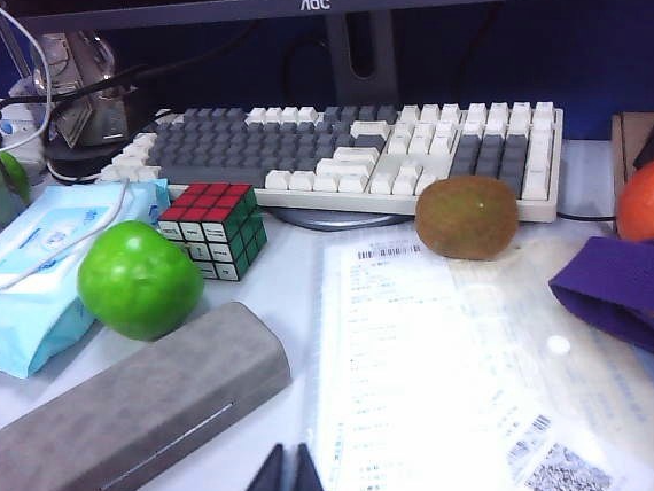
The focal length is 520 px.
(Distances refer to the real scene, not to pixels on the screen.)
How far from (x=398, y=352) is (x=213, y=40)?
0.42 metres

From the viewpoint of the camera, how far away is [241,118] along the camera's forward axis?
0.57m

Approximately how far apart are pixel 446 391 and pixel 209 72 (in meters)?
0.48

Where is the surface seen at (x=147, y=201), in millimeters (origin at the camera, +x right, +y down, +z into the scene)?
(-161, -40, 473)

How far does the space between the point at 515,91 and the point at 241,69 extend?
11.76 inches

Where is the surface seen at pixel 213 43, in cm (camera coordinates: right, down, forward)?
(-12.4, -22.3, 57.9)

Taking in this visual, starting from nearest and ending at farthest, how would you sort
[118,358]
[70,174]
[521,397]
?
[521,397] → [118,358] → [70,174]

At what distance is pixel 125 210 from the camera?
458 millimetres

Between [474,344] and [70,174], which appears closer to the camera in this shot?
[474,344]

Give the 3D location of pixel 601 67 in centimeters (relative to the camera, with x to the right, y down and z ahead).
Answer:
(24.9, -16.2, 47.1)

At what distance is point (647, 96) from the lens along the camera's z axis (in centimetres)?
47.3

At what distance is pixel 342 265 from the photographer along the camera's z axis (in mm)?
404

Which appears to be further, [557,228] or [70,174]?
[70,174]

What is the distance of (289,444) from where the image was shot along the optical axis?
0.943 feet

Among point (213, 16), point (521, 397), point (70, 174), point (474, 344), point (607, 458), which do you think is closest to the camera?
point (607, 458)

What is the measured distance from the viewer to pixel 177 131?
0.57m

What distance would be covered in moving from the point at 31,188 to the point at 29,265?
267mm

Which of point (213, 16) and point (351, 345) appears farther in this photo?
point (213, 16)

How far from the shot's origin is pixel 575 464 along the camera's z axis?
24.0 cm

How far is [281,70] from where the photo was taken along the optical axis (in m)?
0.58

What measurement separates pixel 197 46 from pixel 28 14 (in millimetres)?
165

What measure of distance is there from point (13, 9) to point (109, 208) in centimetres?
21.6

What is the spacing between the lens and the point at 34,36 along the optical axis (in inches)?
20.10
